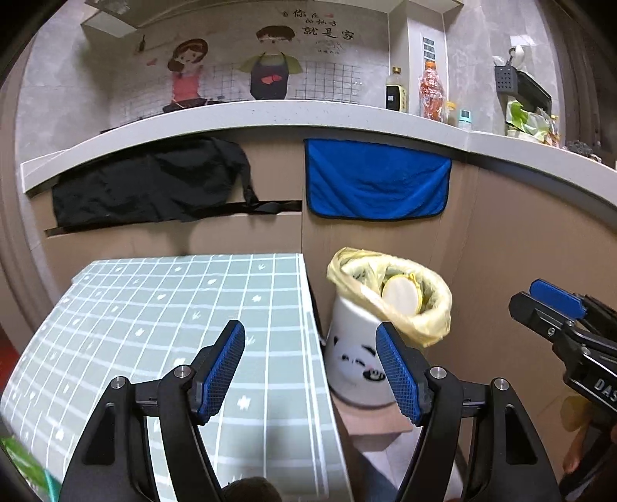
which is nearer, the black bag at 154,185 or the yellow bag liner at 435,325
Should be the yellow bag liner.
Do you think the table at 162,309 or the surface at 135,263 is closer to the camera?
Should be the table at 162,309.
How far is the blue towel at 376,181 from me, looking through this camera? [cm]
The depth is 48.0 cm.
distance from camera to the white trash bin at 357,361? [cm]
41.0 cm, roughly.
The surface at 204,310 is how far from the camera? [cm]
Estimated at 36.3 cm.
